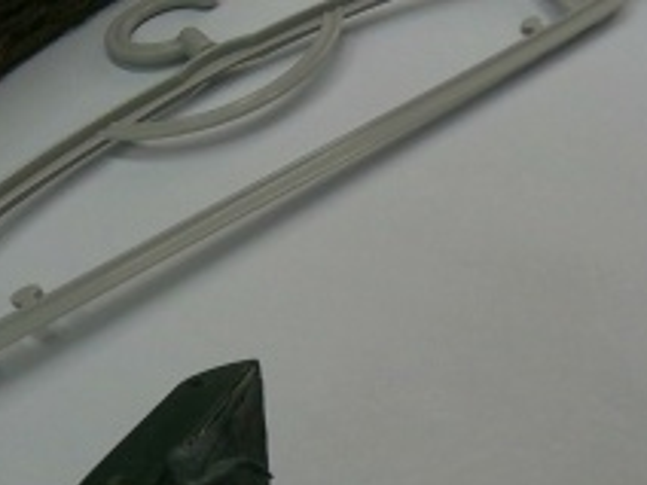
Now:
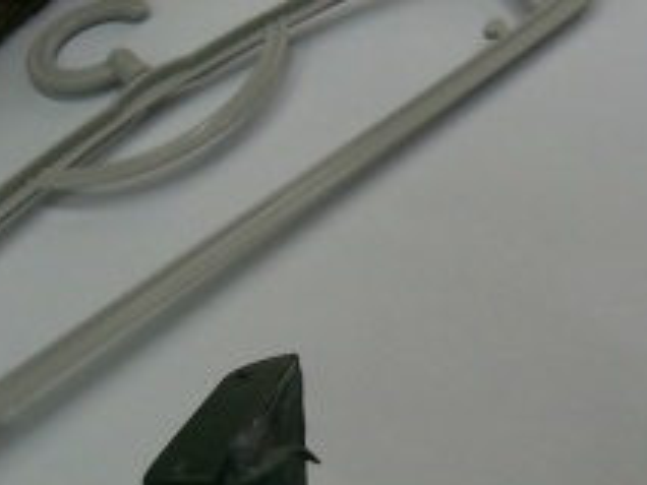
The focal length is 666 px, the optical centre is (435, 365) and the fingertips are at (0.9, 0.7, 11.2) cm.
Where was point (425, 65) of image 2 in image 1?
[464, 54]
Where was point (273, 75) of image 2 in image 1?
[323, 57]
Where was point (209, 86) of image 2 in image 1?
[266, 65]
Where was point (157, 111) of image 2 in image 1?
[217, 84]
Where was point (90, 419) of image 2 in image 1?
[132, 335]
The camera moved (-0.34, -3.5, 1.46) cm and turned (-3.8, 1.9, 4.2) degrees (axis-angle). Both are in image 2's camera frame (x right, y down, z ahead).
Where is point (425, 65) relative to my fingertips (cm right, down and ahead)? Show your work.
Same point in image 1: (464, 54)
Lens distortion: small
With the camera's turn undone = (464, 54) rotated by (3.8, -1.9, -4.2) degrees = (417, -2)
Disparity in y = -2 - 65 = -67 px
Pixels from centre = -2 - 365 = -367 px
Depth = (focal length * move down - pixels from centre * move ahead) / disparity = (666 * (-3.5) - (-367) * 1.46) / (-67) = (-2331 - (-535.82)) / (-67) = -1795.18 / (-67) = 26.8 cm
Right of the camera = (x - centre x) * depth / focal length = (425 - 435) * 26.8 / 666 = -0.4 cm
Down from the camera = (y - centre y) * depth / focal length = (65 - 365) * 26.8 / 666 = -12.1 cm
Offset = (right, down, depth) - fingertips = (-0.4, -12.1, 26.8) - (0.9, 0.7, 11.2) = (-1.3, -12.8, 15.6) cm
Between the fingers? no
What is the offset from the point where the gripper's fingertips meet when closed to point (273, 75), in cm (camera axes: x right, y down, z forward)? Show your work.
Same point in image 1: (323, 57)
Lens distortion: small
With the camera's turn undone = (323, 57) rotated by (3.8, -1.9, -4.2) degrees = (271, 10)
Disparity in y = 10 - 75 = -65 px
Pixels from centre = 10 - 365 = -355 px
Depth = (focal length * move down - pixels from centre * move ahead) / disparity = (666 * (-3.5) - (-355) * 1.46) / (-65) = (-2331 - (-518.3)) / (-65) = -1812.7 / (-65) = 27.9 cm
Right of the camera = (x - centre x) * depth / focal length = (273 - 435) * 27.9 / 666 = -6.8 cm
Down from the camera = (y - centre y) * depth / focal length = (75 - 365) * 27.9 / 666 = -12.1 cm
Offset = (right, down, depth) - fingertips = (-6.8, -12.1, 27.9) - (0.9, 0.7, 11.2) = (-7.7, -12.8, 16.7) cm
Between the fingers? no
